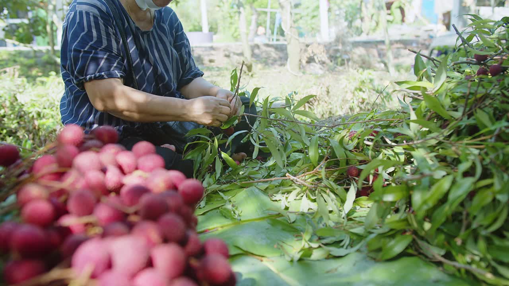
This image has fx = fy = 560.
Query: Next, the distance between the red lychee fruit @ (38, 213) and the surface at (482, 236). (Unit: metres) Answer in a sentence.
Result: The vector from the red lychee fruit @ (38, 213) to the surface at (482, 236) has a length of 0.46 metres.
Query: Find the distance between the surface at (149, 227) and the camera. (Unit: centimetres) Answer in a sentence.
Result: The distance between the lens and the surface at (149, 227) is 50 centimetres.
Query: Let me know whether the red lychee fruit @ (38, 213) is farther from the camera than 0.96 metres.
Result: No
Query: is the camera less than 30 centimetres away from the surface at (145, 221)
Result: No
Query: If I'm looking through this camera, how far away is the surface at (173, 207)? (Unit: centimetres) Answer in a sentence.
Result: Looking through the camera, the surface at (173, 207) is about 52 centimetres away.
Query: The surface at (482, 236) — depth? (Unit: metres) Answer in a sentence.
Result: In camera coordinates, the surface at (482, 236) has a depth of 0.61 metres.
